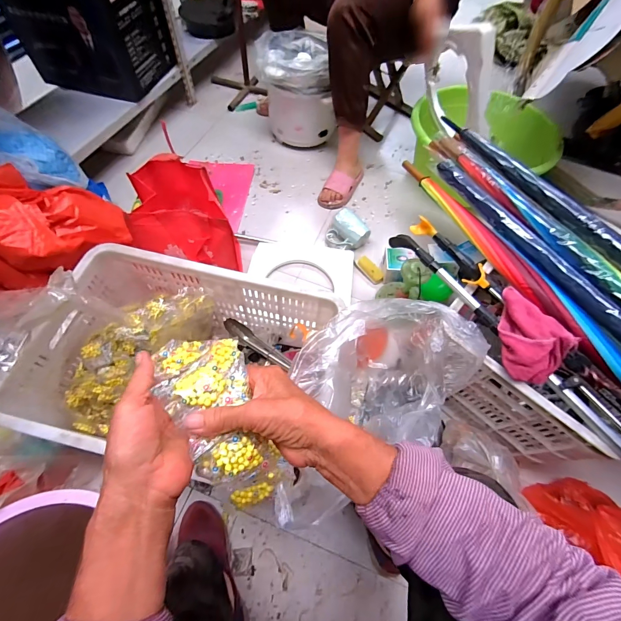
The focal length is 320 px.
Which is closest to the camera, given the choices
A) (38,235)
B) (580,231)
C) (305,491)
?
(305,491)

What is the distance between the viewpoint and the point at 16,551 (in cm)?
54.4

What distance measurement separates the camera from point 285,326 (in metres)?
0.764

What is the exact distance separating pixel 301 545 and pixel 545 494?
52.5 cm

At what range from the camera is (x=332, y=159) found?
1.233 m

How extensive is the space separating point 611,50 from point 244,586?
1.316 meters

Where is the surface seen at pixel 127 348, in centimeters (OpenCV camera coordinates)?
(-36.0, 7.4, 63.3)

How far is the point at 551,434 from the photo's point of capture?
0.594 m

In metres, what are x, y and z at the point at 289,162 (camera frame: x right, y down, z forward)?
(-0.082, -0.565, 1.233)

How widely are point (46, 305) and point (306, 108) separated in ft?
3.461

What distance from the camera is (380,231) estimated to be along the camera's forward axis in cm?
106.9

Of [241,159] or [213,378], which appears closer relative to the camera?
[213,378]

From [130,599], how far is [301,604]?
1.779 feet

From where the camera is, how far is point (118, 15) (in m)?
0.957

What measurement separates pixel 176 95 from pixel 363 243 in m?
0.997

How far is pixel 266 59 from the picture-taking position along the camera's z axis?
100.0 cm

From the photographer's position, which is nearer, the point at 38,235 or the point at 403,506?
the point at 403,506

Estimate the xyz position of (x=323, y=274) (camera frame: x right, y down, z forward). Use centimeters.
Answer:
(3.7, -10.8, 95.8)

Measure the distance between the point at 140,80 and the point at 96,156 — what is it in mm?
303

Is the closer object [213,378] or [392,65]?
[213,378]

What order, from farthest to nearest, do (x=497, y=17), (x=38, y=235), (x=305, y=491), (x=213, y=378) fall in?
(x=497, y=17), (x=38, y=235), (x=305, y=491), (x=213, y=378)

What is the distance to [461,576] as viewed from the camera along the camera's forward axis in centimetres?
23.2

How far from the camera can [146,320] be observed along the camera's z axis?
646 mm
